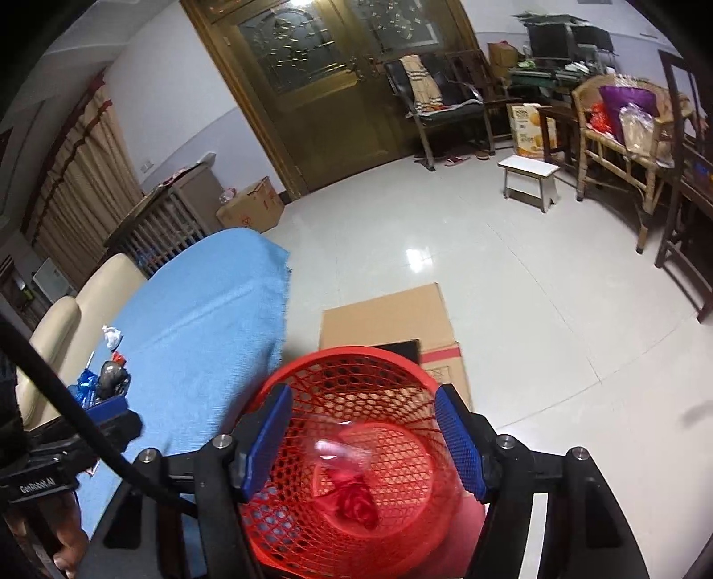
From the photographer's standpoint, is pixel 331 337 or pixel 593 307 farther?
pixel 593 307

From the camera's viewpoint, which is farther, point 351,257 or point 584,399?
point 351,257

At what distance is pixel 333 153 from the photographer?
2252 millimetres

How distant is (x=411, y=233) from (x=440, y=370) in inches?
45.42

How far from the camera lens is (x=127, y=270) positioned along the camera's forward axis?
2.843 ft

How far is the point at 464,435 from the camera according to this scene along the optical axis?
0.266 feet

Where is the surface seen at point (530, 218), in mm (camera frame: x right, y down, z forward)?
(866, -482, 1135)

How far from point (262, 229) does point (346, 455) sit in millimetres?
2283

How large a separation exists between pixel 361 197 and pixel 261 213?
862 millimetres

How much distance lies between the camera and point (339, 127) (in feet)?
6.80

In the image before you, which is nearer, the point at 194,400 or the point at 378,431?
the point at 194,400

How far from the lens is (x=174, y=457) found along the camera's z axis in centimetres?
6.3

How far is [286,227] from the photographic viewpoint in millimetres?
2116

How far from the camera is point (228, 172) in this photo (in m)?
2.19

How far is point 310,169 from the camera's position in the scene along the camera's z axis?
233.8 centimetres

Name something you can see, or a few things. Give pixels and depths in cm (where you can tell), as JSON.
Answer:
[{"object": "crumpled red cloth", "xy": [357, 503], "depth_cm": 25.3}, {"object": "clear plastic box", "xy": [339, 450]}, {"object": "blue table", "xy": [201, 321], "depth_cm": 35.9}, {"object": "red mesh basket", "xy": [308, 392]}, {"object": "white stool", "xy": [528, 181], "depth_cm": 110.7}]

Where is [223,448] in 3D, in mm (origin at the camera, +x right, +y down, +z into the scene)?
(-40, 40, 66)

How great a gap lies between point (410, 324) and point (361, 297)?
776mm
